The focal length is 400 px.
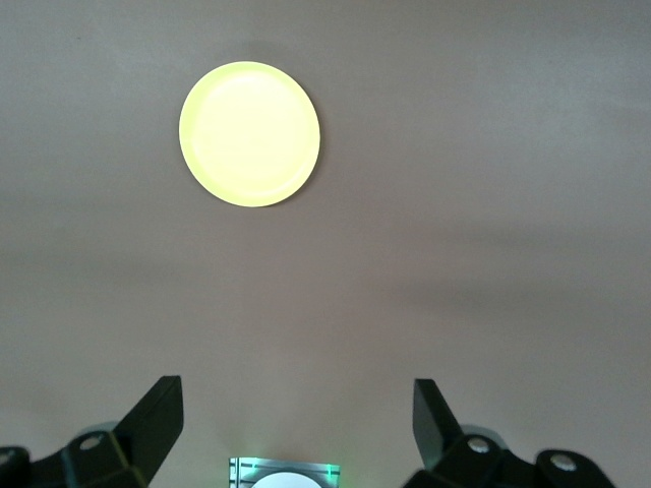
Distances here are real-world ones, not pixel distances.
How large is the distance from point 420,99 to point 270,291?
0.344m

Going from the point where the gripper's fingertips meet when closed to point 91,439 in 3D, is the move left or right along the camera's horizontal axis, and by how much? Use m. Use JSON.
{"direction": "left", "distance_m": 0.054}

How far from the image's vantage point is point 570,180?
54.0cm

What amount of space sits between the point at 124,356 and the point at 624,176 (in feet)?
2.598

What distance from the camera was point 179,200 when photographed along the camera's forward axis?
558 mm

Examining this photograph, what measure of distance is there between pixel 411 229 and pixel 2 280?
62.3cm

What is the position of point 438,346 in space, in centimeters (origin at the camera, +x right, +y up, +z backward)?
(17.4, -15.8, -61.6)

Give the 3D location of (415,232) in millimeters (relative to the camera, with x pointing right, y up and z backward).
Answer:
(125, 19, -565)

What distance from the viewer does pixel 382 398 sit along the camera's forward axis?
2.116ft

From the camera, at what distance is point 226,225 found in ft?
1.860

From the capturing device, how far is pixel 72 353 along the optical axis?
0.632 metres

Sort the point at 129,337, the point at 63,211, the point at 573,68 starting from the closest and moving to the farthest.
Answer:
the point at 573,68 < the point at 63,211 < the point at 129,337

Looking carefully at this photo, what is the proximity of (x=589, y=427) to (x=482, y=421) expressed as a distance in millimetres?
180

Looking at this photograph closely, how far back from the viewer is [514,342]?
2.007 ft

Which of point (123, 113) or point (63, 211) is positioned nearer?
point (123, 113)

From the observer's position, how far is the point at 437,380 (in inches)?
24.94

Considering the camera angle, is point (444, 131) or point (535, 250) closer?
point (444, 131)

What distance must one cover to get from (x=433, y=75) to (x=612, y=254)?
369 mm

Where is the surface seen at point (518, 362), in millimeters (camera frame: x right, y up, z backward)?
(302, -186, -621)

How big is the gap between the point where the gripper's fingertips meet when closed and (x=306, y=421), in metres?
0.551

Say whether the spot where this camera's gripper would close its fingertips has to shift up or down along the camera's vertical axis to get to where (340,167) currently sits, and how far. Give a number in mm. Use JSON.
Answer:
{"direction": "up", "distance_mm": 167}

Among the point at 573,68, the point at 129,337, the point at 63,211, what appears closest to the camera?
the point at 573,68

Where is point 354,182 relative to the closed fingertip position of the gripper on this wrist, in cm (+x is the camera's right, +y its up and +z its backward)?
(4.7, 14.7, -38.3)

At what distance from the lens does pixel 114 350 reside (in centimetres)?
62.9

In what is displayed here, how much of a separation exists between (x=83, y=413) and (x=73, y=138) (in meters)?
0.457

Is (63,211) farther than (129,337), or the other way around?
(129,337)

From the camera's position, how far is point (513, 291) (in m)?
0.587
